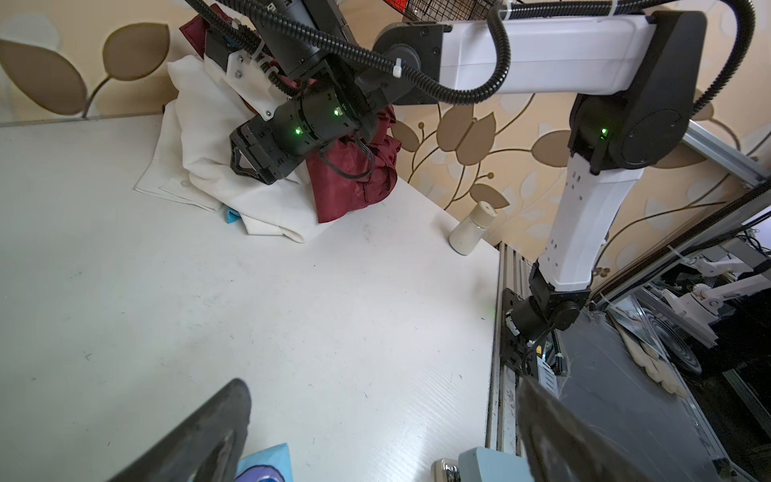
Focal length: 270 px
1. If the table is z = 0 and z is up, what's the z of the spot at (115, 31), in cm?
approx. 10.5 centimetres
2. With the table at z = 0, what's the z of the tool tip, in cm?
approx. 22.0 centimetres
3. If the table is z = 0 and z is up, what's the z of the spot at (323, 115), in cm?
approx. 19.9 centimetres
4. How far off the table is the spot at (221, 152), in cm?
approx. 7.3 centimetres
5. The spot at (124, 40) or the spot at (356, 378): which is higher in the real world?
the spot at (124, 40)
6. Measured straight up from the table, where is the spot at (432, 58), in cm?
approx. 29.3 centimetres
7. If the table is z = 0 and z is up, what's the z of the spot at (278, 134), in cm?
approx. 15.1 centimetres
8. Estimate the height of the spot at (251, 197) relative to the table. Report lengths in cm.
approx. 4.2 centimetres
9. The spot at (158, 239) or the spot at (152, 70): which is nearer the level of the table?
the spot at (158, 239)
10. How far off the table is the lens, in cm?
approx. 30.9 centimetres
